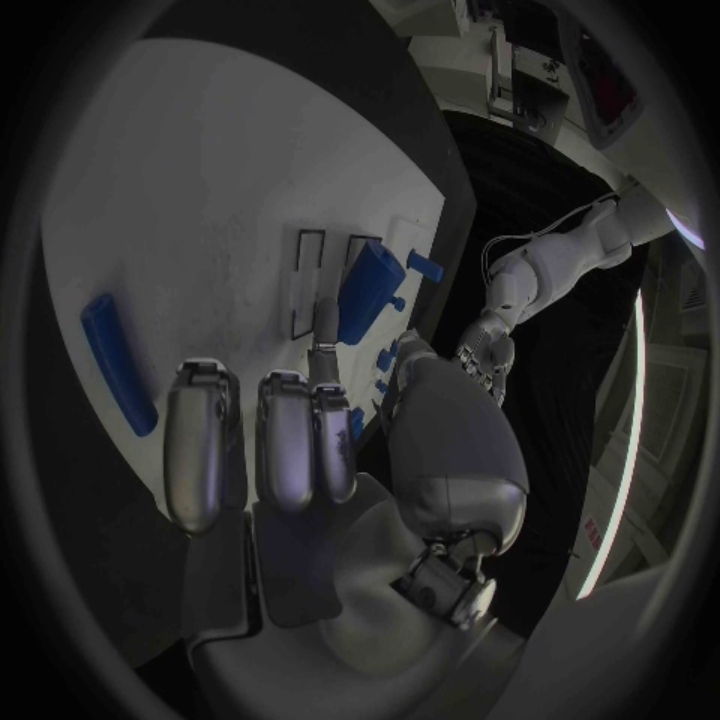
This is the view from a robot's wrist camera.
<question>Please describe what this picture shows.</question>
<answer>A wide-angle view shows a metallic robotic hand reaching over a pale tabletop that holds several blue objects and dark rectangular outlines, with a second robotic arm to the right.</answer>
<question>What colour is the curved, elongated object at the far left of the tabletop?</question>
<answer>It is blue.</answer>
<question>Can you tell if the block located at column 368, row 290 is closer to the camera than point column 497, row 182? (Y/N)</question>
<answer>Y.</answer>
<question>What's nearer the camera in this picture, point column 173, row 332 or point column 372, row 149?</question>
<answer>point column 173, row 332</answer>
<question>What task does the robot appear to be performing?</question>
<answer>The robot appears to be handling or arranging the blue parts on the table.</answer>
<question>Is point column 387, row 239 at a shallower depth than point column 356, row 146? (Y/N)</question>
<answer>N.</answer>
<question>Point column 339, row 131 — depth, in mm? Leave out the unit.</question>
<answer>92</answer>
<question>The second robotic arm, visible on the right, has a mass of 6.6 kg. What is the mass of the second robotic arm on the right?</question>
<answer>6.6 kg</answer>
